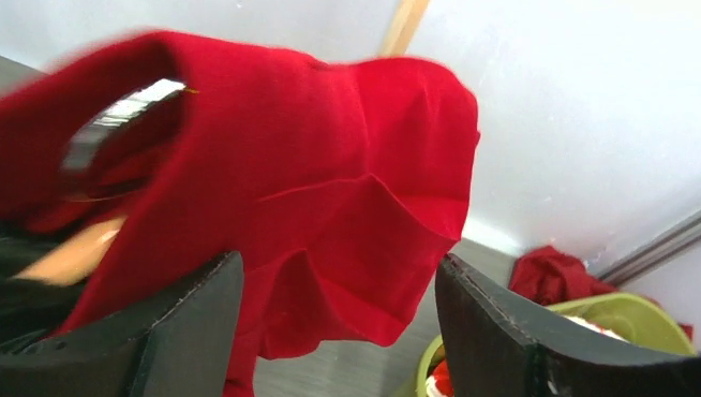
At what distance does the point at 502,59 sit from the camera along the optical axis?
56.2cm

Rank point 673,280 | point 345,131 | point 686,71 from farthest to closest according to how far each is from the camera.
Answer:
point 673,280, point 686,71, point 345,131

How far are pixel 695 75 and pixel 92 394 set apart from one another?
652mm

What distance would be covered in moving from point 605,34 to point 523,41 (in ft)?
0.279

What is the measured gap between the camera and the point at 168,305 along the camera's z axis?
96 millimetres

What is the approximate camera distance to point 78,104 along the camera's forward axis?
0.356 feet

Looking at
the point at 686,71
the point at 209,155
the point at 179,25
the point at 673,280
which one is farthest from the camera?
the point at 673,280

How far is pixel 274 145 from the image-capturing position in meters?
0.132

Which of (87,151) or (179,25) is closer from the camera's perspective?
(87,151)

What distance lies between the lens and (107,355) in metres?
0.066

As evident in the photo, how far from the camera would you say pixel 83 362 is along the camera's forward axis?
0.059 metres

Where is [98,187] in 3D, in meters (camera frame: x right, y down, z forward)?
(-0.070, -0.003, 0.127)

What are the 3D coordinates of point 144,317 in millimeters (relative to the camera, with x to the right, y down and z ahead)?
(-40, 23, 89)

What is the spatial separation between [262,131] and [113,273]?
0.170 ft

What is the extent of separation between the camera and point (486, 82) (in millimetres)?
589

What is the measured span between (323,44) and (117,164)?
50.9 centimetres

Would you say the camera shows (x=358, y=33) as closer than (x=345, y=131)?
No

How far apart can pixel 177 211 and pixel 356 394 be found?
0.528m

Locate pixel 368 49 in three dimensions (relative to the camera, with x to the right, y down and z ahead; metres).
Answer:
(0.022, -0.189, 0.594)

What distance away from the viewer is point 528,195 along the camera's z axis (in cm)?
71.8

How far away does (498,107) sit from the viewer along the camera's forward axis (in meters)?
0.613

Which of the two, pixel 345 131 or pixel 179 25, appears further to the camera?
pixel 179 25

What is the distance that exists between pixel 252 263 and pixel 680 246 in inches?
29.90
